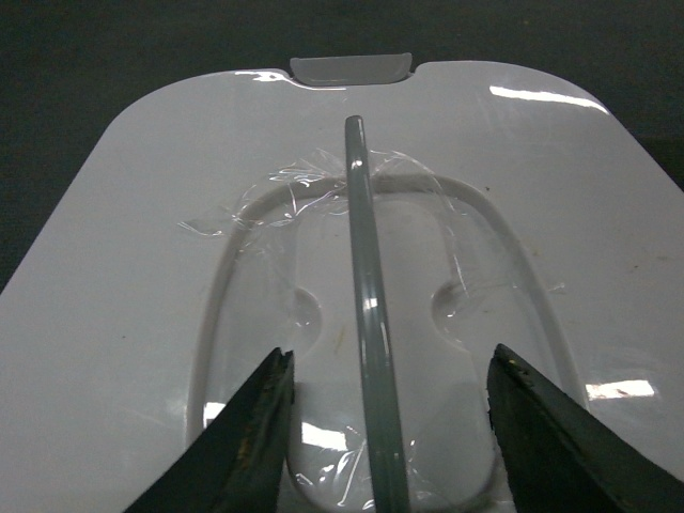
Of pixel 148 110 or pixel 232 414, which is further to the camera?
pixel 148 110

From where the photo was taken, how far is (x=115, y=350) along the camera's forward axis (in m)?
0.118

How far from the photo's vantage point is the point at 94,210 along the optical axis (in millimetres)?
143

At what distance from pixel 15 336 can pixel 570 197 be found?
177 millimetres

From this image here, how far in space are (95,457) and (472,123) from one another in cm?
17.1

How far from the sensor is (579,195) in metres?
0.150

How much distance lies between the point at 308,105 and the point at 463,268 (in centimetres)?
10.7

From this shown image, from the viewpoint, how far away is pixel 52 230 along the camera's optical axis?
148 mm

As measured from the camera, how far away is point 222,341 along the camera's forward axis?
115mm

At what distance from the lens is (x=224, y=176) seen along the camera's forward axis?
15.8 centimetres

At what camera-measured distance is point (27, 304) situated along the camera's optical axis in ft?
0.406

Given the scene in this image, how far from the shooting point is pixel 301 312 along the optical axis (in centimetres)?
12.0

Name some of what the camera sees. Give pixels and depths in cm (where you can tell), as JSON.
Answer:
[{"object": "lid", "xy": [119, 246], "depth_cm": 14.1}, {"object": "raised grey handle", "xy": [361, 235]}]

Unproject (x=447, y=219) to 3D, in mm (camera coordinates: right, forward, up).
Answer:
(32, 142, 15)

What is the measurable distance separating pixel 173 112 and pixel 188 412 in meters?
0.135

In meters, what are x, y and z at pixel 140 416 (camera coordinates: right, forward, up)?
(-0.051, 0.104, -0.037)

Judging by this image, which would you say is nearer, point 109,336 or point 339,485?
point 339,485

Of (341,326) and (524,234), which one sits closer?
(341,326)
